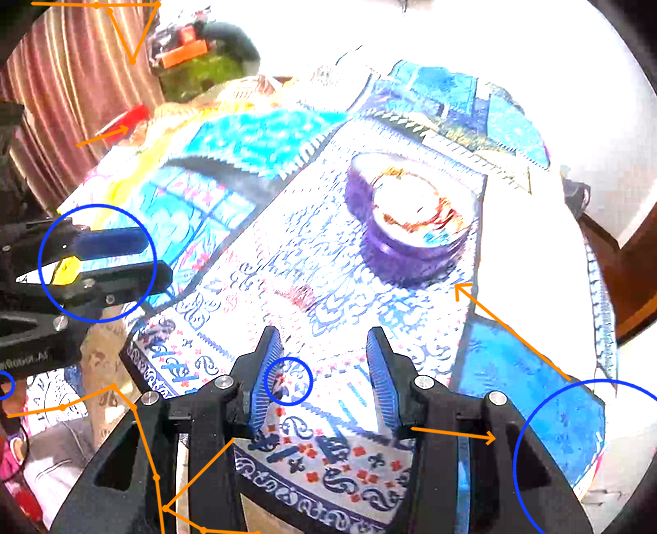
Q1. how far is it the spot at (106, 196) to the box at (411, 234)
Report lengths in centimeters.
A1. 51.4 cm

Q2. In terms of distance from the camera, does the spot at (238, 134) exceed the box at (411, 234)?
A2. Yes

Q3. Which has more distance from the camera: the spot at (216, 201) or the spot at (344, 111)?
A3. The spot at (344, 111)

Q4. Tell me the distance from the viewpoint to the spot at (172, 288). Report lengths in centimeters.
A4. 15.8 cm

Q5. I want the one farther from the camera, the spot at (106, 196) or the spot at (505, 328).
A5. The spot at (106, 196)

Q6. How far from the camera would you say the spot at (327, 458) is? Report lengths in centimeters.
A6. 8.6 cm

